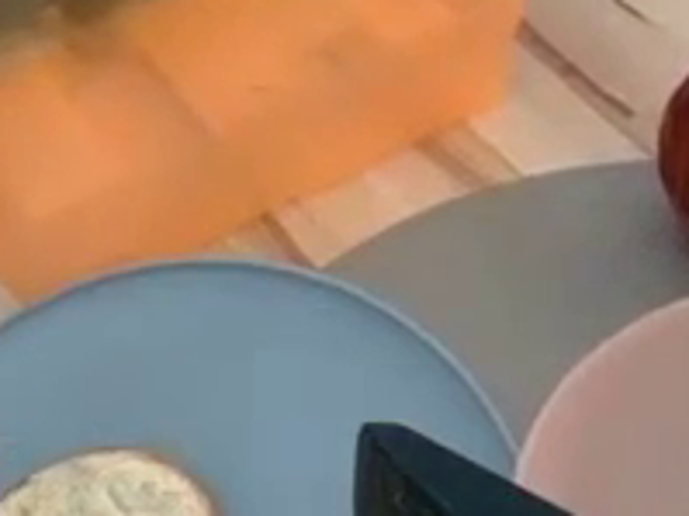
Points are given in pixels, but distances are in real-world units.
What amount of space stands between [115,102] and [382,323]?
0.198 metres

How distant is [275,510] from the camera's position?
1.363ft

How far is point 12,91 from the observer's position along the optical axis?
1.868 ft

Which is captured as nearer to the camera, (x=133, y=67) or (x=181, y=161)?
(x=181, y=161)

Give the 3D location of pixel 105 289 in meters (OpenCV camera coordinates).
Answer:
(-0.102, 0.013, 0.470)

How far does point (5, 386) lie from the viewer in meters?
0.453

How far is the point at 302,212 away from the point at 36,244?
119 millimetres

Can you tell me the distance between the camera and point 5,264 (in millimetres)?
458

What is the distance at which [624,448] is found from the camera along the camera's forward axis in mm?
374

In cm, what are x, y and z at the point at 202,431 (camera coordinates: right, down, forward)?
(-5.6, 6.8, 43.6)

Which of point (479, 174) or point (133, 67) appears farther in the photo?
point (133, 67)

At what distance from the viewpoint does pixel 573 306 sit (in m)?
0.455

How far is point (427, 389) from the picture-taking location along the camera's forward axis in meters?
0.431

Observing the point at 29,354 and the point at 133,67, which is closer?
the point at 29,354

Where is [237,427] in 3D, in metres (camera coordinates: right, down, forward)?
(-0.043, 0.066, 0.435)

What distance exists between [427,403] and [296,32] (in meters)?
0.220

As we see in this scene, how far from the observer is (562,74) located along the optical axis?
0.526m

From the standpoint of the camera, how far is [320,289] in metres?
0.458

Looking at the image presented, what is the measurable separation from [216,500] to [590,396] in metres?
0.140

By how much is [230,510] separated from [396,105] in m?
0.187

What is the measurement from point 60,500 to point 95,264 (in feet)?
0.368
